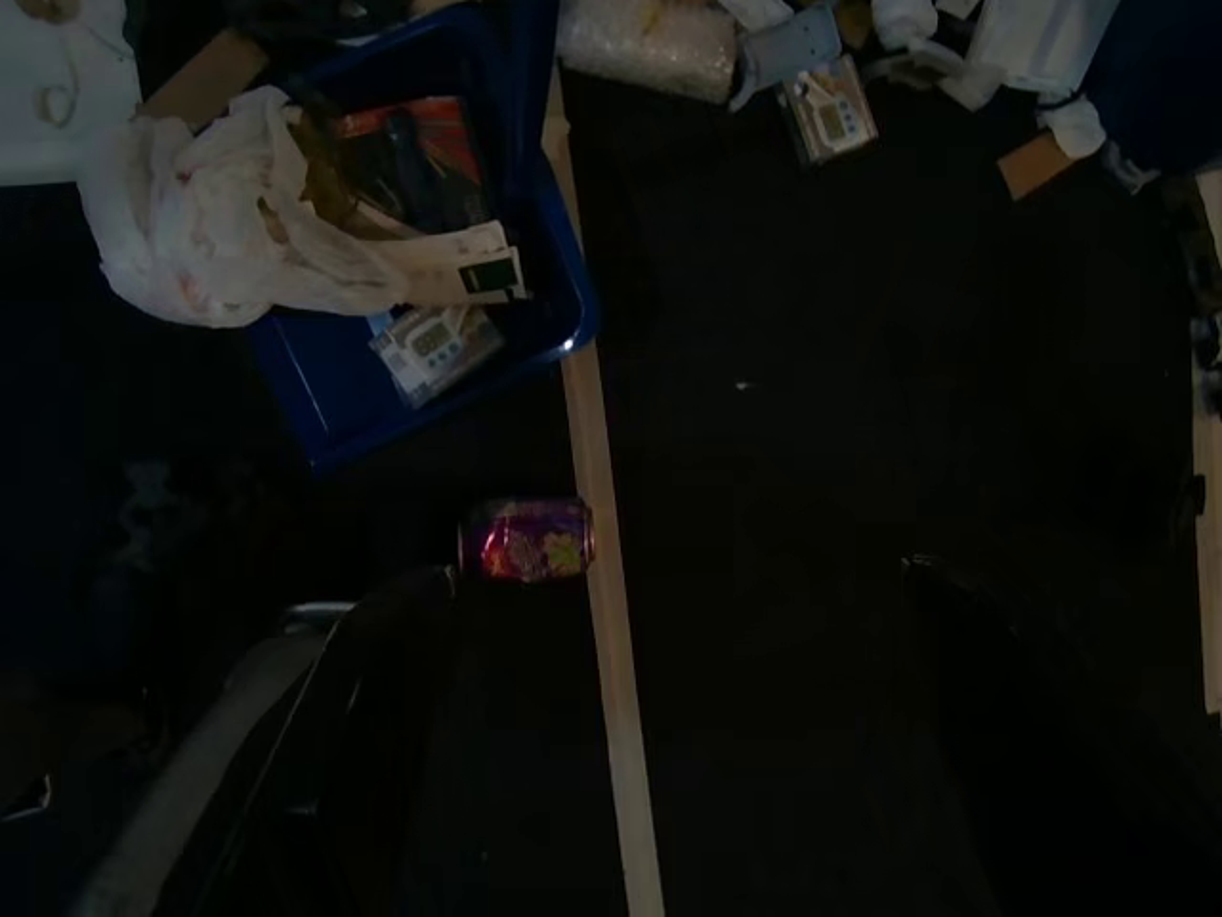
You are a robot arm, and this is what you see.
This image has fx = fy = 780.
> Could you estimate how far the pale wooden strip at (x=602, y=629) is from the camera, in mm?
Around 578 millimetres
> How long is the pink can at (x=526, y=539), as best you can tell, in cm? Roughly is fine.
Around 9 centimetres
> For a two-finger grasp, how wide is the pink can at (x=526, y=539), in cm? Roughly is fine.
Around 6 centimetres
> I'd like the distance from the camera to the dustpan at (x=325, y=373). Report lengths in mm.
Around 532 millimetres
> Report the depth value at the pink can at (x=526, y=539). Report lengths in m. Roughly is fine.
Around 0.52 metres
